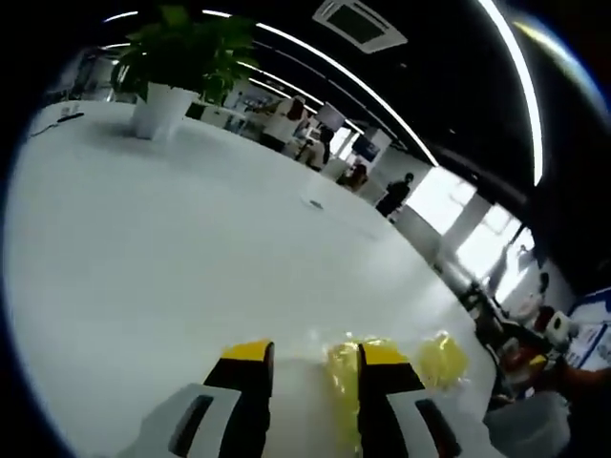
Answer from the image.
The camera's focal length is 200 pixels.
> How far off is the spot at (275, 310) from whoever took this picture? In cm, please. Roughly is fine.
17
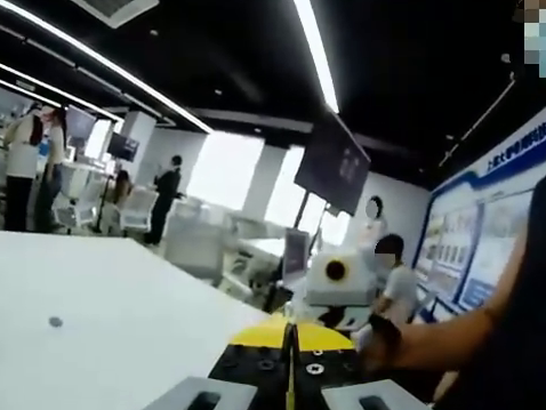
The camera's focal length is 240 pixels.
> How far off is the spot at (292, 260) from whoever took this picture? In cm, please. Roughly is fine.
107
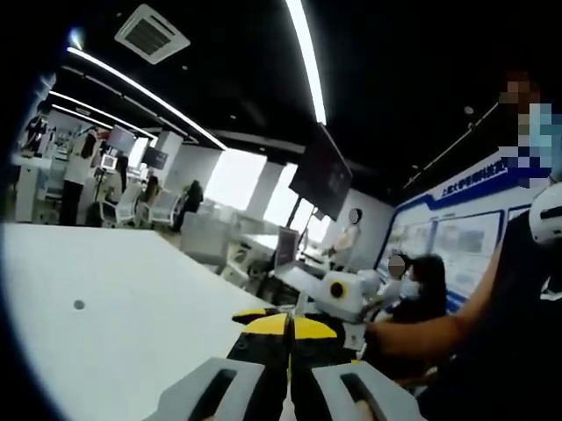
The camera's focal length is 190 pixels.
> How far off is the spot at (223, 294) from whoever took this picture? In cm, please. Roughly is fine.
71
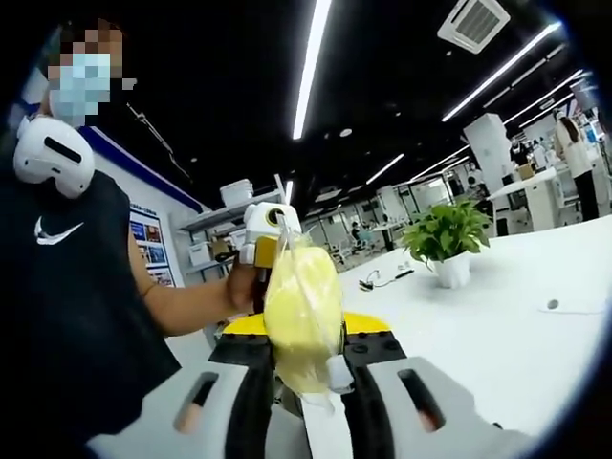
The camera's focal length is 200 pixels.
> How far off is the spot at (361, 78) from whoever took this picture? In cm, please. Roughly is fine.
199
